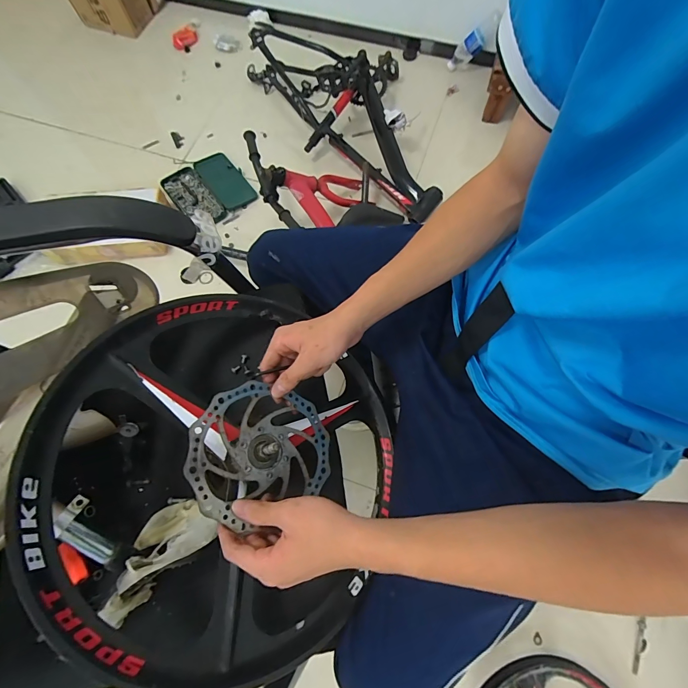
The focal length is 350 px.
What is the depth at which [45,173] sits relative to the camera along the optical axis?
1200mm

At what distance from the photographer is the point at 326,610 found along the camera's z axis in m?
0.39

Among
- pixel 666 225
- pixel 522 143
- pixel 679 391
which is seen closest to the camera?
pixel 666 225

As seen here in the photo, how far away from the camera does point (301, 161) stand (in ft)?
4.03

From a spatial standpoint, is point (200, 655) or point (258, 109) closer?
point (200, 655)

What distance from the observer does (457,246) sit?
377 mm

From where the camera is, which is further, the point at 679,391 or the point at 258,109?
the point at 258,109

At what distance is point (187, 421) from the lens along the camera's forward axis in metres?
0.39

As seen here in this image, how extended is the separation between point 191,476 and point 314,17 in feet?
6.24

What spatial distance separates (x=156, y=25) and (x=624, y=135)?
1.86 meters

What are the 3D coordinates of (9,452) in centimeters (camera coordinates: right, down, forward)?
(-33.4, 10.8, 34.9)

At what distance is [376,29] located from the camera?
4.319 feet

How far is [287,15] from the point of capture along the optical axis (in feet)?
4.70

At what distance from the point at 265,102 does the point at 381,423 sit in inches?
53.93

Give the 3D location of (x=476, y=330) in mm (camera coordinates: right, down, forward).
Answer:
(144, -15, 381)

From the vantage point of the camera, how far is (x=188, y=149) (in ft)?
4.15

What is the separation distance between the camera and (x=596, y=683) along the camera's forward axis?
68.7cm

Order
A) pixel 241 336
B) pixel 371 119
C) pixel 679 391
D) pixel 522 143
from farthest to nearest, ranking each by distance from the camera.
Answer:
1. pixel 371 119
2. pixel 241 336
3. pixel 522 143
4. pixel 679 391

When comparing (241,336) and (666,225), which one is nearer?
(666,225)

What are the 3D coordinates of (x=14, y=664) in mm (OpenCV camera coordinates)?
(-386, 375, 410)

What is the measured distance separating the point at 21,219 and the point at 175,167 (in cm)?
102.8

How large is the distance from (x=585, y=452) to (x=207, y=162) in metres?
1.33

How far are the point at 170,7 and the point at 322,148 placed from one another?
3.163 ft
